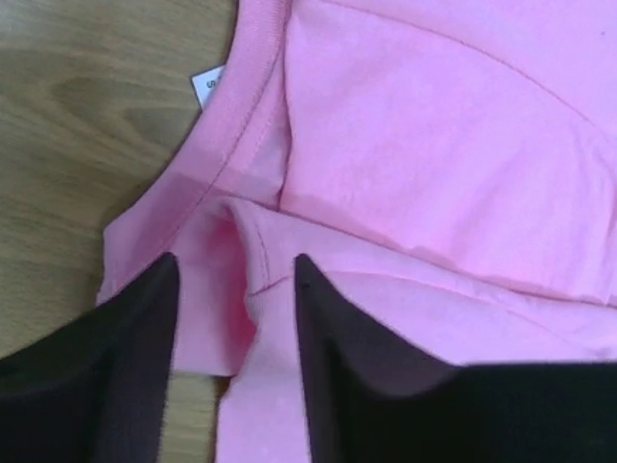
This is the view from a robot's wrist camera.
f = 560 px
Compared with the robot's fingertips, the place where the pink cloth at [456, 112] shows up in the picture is higher.
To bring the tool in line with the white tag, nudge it left.
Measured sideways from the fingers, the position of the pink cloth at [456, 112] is 8.8cm to the right.
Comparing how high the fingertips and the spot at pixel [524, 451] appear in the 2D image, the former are higher.
